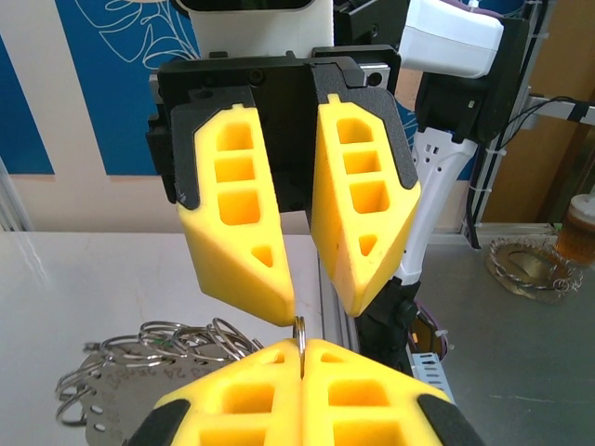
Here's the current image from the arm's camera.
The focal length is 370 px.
Q: Checking: how far is the spot at pixel (226, 377) from the spot at pixel (363, 287)? I need it in millimeters. Digits only.
A: 38
Q: Checking: how far is the spot at pixel (552, 169) from the spot at pixel (229, 252)? I need it in millimeters. Digits only.
A: 1105
Q: Checking: how far is the spot at pixel (258, 102) from the spot at pixel (89, 31)? I need it in millimeters. Digits only.
A: 659
Q: Quick one: the spot at pixel (258, 102) nearer the lens than the spot at pixel (363, 287)? Return a boolean.
A: False
